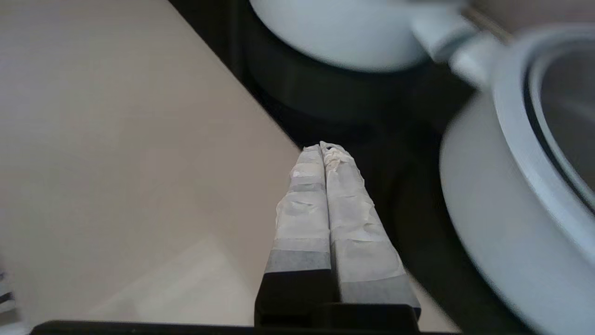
I'm trying to figure out if the surface at column 37, row 32 or the surface at column 479, row 170 is closer to the camera. Which? Format: JSON Answer: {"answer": "surface at column 479, row 170"}
How far away does the surface at column 188, row 66 sit from the point where this was shot (m)? No need to be exact. Format: JSON Answer: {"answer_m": 0.36}
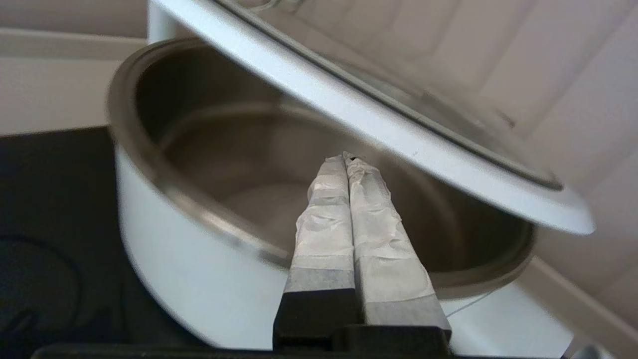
I'm trying to figure out if the surface at column 445, row 264 or the surface at column 196, row 134 is closer to the camera. Which? Format: JSON Answer: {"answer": "surface at column 445, row 264"}
How far away does the surface at column 610, row 138 sit from the point where this was shot (m)? No need to be exact. Format: JSON Answer: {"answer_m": 0.31}
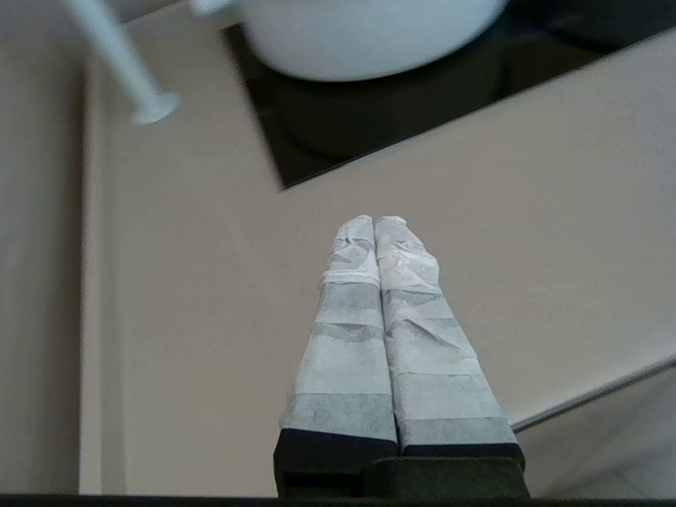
I'm trying to figure out if the surface at column 470, row 158 or the surface at column 246, row 117 is closer to the camera. Which? Format: JSON Answer: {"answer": "surface at column 470, row 158"}
How far away does the surface at column 624, row 280 sit from the point where this was shot (m)? No need to be exact. Format: JSON Answer: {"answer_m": 0.33}
